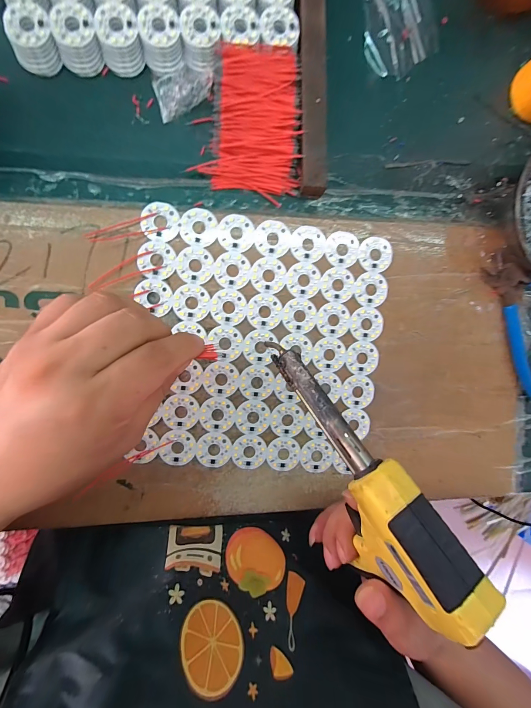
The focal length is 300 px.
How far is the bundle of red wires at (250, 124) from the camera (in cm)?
24.3
